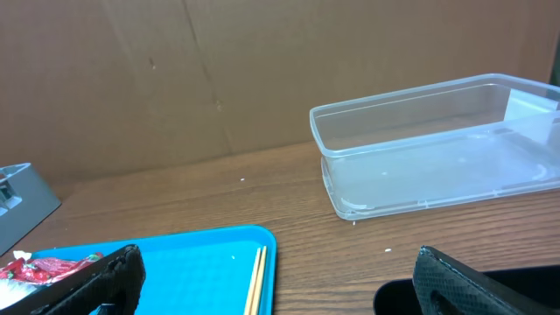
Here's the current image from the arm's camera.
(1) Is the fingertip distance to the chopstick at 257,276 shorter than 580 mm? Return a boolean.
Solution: True
